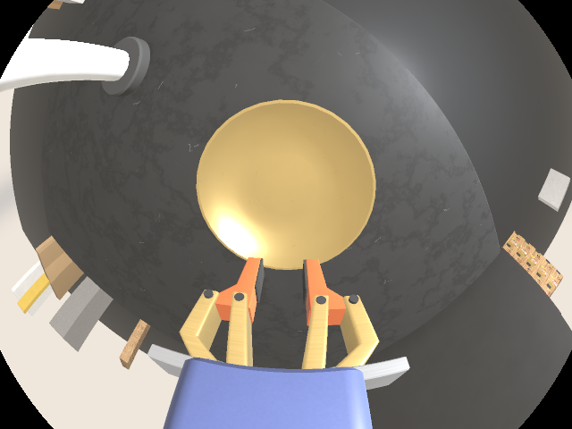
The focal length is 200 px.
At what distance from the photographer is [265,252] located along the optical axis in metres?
0.244

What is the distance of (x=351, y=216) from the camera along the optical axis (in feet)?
0.720

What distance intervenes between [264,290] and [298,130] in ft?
0.824

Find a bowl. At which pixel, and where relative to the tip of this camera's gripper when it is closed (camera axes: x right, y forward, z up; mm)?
(286,184), offset (2, 114, 66)

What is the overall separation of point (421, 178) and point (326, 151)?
140 millimetres

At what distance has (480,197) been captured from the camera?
221mm

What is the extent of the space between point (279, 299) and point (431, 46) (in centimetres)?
133.3

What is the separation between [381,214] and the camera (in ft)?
0.803

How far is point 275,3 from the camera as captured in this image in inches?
5.17

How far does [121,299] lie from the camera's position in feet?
1.282

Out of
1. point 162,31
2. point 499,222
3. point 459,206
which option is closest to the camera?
point 162,31

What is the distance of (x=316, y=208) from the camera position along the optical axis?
0.786ft

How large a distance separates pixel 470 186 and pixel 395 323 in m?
0.342

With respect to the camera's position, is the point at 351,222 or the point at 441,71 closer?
the point at 351,222

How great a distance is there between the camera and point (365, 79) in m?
0.172

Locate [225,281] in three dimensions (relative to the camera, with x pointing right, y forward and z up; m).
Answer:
(-0.102, 0.310, -0.114)

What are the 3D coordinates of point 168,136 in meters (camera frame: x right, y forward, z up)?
(-0.150, 0.207, 0.100)

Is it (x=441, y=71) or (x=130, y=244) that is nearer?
(x=130, y=244)
